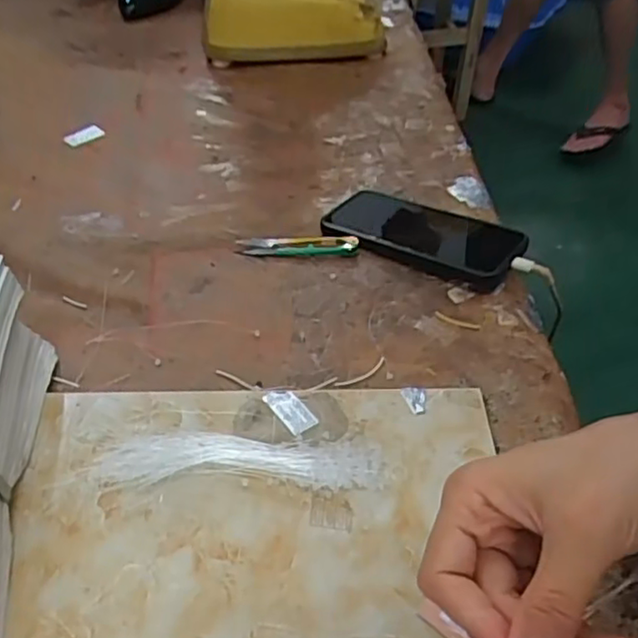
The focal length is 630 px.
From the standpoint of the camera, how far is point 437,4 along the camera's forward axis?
189.3cm

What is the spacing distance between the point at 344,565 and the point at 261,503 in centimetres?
6.3

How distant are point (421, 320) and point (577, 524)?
290 mm

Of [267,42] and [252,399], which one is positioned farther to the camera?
[267,42]

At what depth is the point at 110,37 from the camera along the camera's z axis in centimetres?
88.2

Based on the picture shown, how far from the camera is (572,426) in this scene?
1.453 ft

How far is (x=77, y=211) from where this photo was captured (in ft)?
2.005

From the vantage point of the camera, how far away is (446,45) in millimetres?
1824

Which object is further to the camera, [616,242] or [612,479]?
[616,242]

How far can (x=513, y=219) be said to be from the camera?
169.3 cm

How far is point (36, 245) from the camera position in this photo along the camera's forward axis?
57.7cm

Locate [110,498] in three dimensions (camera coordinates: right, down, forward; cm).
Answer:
(-12.8, 11.0, 37.0)

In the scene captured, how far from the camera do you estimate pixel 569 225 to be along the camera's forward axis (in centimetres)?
168.7

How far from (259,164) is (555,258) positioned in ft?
3.822

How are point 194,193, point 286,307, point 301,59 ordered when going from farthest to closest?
point 301,59, point 194,193, point 286,307

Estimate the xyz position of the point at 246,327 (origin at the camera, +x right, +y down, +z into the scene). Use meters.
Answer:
(-0.056, 0.008, 0.491)

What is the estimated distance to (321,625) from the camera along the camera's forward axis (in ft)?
1.062

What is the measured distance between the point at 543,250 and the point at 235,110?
1100 mm

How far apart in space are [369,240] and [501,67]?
1640 mm

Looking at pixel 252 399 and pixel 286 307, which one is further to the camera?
pixel 286 307

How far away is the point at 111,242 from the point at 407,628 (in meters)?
0.417

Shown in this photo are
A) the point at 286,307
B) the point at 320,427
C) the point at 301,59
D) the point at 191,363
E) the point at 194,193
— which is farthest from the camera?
the point at 301,59

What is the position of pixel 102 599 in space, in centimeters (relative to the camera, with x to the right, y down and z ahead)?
(-12.1, 15.5, 32.7)
